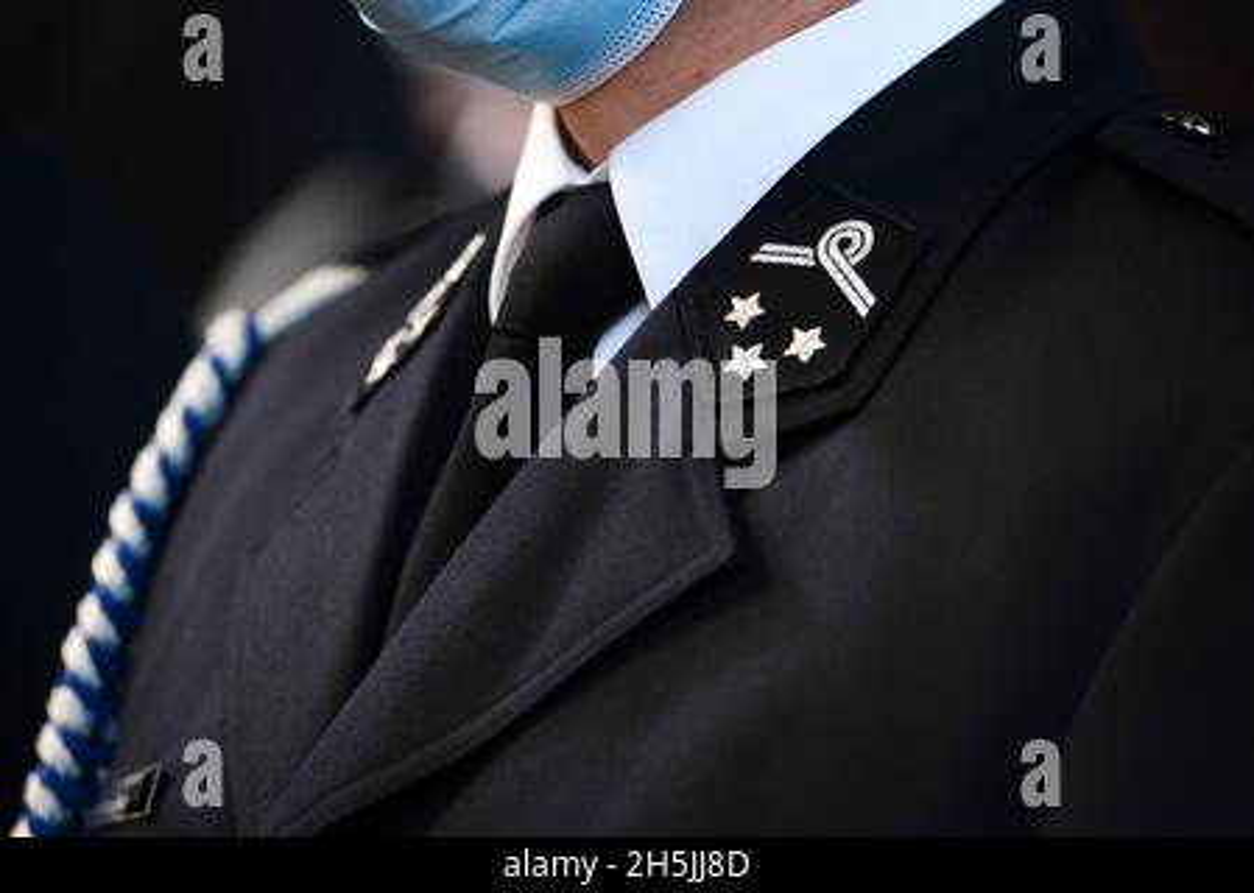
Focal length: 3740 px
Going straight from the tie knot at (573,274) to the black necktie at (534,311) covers 2cm.
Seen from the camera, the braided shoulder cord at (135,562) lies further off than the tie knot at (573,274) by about 26cm.
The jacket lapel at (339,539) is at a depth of 144cm.
